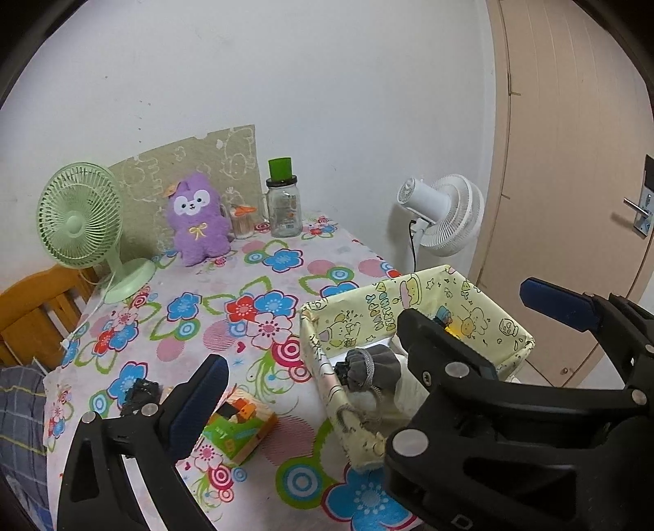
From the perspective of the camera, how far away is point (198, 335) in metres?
0.346

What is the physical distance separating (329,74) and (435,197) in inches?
19.16

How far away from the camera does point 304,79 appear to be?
50.8 cm

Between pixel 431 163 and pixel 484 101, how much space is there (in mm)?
490

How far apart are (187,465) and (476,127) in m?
1.364

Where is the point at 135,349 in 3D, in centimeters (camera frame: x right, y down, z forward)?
(-32.3, 10.6, 31.5)

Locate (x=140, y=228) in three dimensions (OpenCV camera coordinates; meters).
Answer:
(-0.512, -0.156, 0.528)

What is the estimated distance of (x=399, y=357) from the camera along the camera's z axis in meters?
0.276

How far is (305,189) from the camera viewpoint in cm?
69.9

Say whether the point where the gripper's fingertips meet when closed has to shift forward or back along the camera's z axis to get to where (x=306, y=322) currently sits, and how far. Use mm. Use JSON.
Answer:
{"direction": "forward", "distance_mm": 94}

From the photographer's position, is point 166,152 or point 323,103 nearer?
point 166,152

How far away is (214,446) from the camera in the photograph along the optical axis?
0.628 feet

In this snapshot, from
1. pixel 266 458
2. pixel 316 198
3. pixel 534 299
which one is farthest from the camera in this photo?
pixel 316 198

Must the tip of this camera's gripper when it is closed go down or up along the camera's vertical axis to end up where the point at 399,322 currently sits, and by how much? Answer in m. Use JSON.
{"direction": "up", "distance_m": 0.019}

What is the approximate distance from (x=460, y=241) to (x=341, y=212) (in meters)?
0.386

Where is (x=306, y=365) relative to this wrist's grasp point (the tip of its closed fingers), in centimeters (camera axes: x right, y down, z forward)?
(-2.7, 5.8, 15.1)

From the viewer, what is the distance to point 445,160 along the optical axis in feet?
2.798

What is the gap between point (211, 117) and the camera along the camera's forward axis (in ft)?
1.553

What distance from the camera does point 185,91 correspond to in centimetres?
39.9

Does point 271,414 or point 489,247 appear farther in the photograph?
point 489,247

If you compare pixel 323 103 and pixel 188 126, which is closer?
pixel 188 126

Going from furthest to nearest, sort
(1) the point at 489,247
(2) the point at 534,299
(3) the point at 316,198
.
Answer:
(1) the point at 489,247, (3) the point at 316,198, (2) the point at 534,299

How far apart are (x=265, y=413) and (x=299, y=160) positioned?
0.636 metres

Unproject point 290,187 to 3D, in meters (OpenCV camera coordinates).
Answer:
(-0.091, -0.222, 0.536)

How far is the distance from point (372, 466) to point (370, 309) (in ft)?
0.537

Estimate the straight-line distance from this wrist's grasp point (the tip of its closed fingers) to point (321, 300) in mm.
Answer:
117

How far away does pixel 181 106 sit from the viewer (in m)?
0.417
